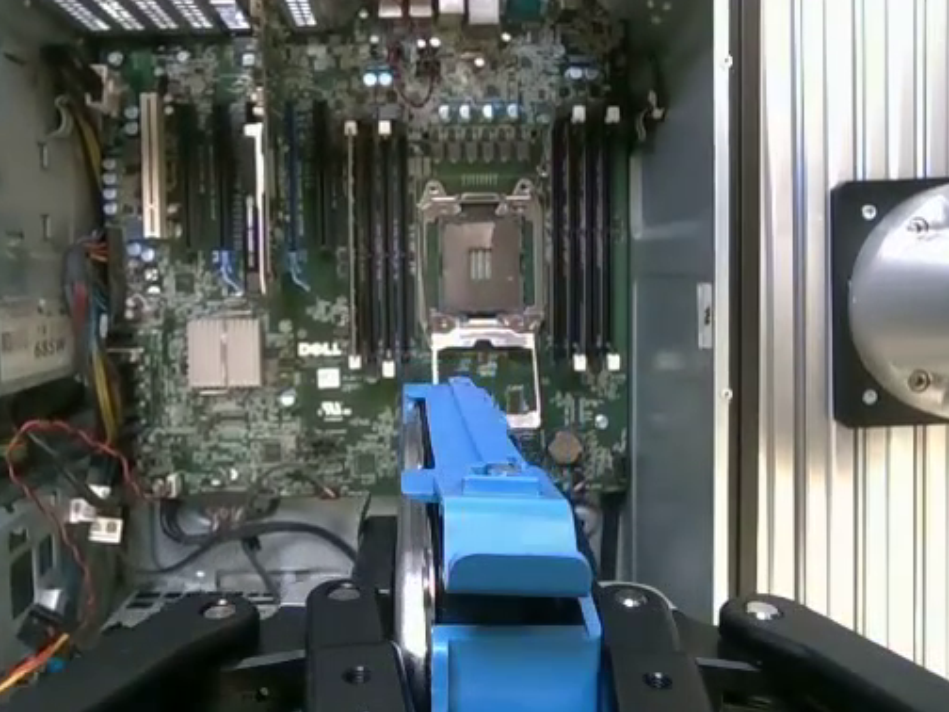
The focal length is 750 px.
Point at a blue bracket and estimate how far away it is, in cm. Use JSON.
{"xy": [507, 518], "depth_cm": 10.7}
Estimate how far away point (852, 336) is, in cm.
49.5
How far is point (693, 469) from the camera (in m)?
0.358
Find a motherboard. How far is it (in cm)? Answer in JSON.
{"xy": [369, 208], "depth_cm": 46.4}
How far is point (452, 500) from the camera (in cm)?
11.3
